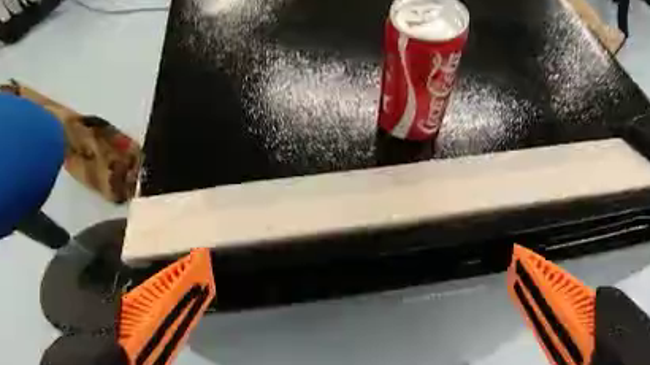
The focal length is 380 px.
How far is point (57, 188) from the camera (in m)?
1.20
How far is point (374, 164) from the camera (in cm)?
31.3
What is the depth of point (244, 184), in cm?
29.8
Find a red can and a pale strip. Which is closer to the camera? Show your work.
Red can: pixel (428, 23), depth ≈ 25.2 cm
Pale strip: pixel (428, 191), depth ≈ 29.9 cm
Comparison: 25.2 < 29.9
Closer to the camera: red can
